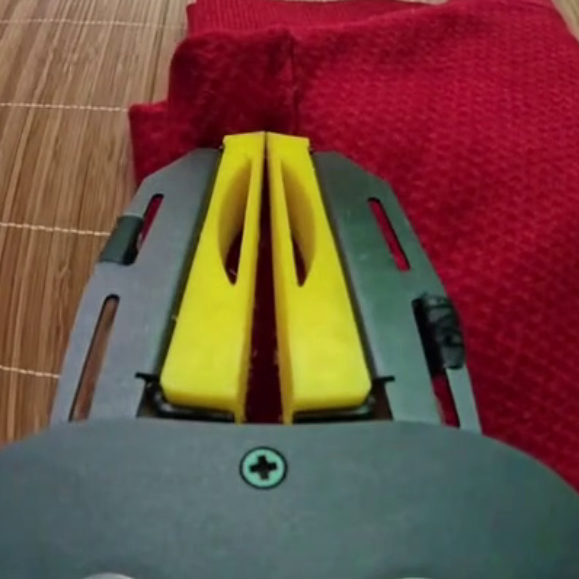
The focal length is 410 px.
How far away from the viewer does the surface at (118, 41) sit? 218 millimetres.
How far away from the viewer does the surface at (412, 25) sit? 217 millimetres.
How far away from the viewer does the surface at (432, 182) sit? 204 millimetres.
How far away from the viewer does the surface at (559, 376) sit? 200 millimetres.
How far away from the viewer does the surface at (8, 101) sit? 198 millimetres.
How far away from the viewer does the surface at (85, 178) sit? 205 millimetres.
